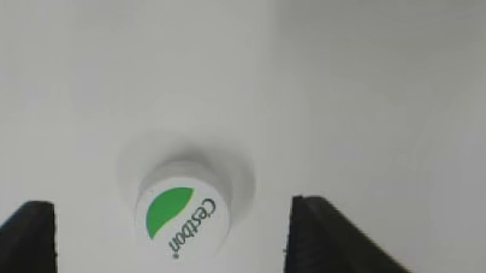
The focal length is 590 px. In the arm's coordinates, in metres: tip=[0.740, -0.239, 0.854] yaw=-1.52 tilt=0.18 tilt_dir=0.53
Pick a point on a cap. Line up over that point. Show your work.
Cap: pixel (183, 211)
Where the gripper would land: (191, 116)
Error right in the picture ≈ -0.001 m
Error up in the picture ≈ -0.027 m
Picture right, in the arm's axes = (cos(yaw), sin(yaw)) = (cos(-1.52), sin(-1.52)) = (0.051, -0.999)
Picture up, in the arm's axes = (-sin(yaw), cos(yaw)) = (0.999, 0.051)
Move = error right · picture right + error up · picture up = -0.001 · (0.051, -0.999) + (-0.027) · (0.999, 0.051) = (-0.027, 0.000) m
Goal = tip + move = (0.740, -0.239) + (-0.027, 0.000) = (0.713, -0.239) m
Distance to move = √((-0.027)² + 0.000²) = 0.027 m
Already lined up (within 0.02 m)? 0.027 ≥ 0.02, so no
